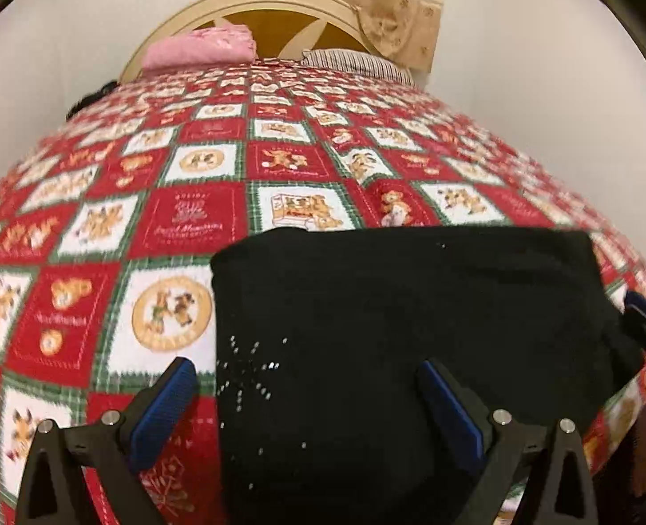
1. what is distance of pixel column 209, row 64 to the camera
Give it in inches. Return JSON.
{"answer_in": 37.8}
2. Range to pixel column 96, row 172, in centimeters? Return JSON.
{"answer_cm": 24.4}
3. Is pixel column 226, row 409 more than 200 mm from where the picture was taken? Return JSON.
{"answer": false}
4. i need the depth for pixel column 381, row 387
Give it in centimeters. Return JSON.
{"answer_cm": 10.7}
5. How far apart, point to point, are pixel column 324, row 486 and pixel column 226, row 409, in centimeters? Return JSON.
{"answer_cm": 5.3}
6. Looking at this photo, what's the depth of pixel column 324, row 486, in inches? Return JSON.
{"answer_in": 3.1}
